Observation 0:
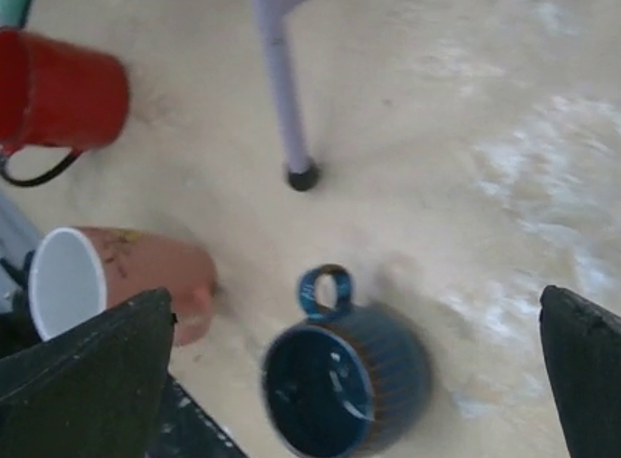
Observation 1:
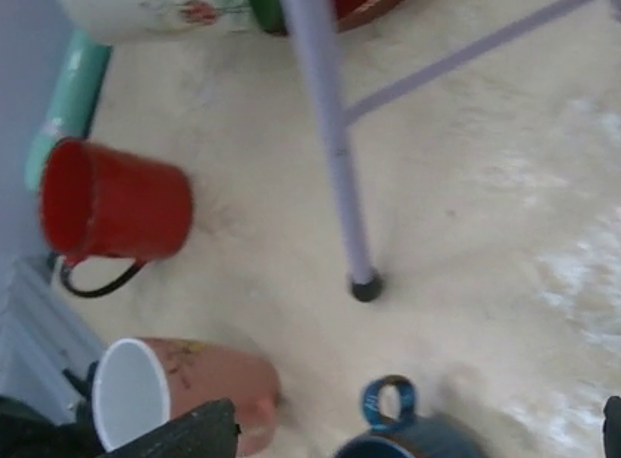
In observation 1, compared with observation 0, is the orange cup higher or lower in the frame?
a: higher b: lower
b

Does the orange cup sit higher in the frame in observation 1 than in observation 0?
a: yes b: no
b

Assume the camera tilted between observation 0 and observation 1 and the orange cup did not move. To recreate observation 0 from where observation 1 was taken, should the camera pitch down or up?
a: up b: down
b

